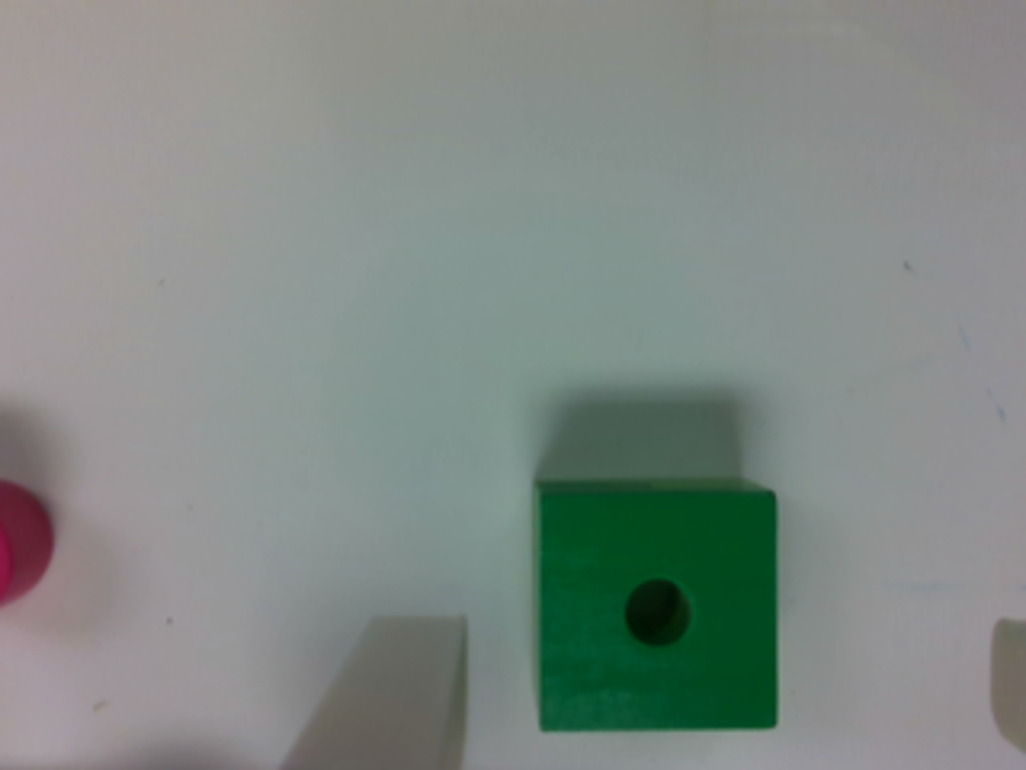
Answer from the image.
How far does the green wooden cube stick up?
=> 0.03 meters
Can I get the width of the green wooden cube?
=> 0.06 meters
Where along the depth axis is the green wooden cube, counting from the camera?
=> 0.27 meters
